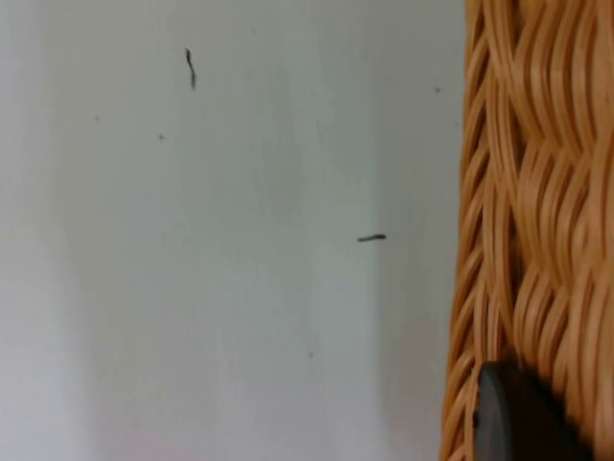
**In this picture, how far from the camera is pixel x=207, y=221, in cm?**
22.6

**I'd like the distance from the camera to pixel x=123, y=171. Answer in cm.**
21.1

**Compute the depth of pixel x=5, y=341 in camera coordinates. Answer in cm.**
20.3

